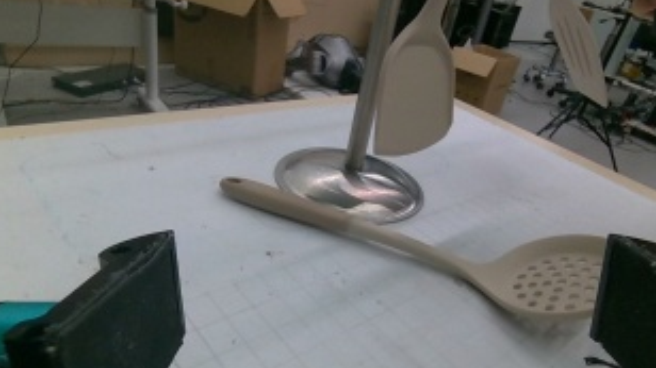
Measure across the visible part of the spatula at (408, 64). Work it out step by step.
Real size ≈ 5.7 cm
Endpoints: (383, 63), (453, 66)
Size in the image = √((453 − 383)² + (66 − 63)²) = 70 px
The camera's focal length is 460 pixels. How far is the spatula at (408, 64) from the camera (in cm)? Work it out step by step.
Depth = focal length × real size / size in the image = 460 × 5.7 / 70 = 37.5 cm
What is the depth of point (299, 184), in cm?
43.8
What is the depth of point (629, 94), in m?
3.39
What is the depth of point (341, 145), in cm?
53.9
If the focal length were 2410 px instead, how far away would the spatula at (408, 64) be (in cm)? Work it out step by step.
Depth = focal length × real size / size in the image = 2410 × 5.7 / 70 = 196.2 cm
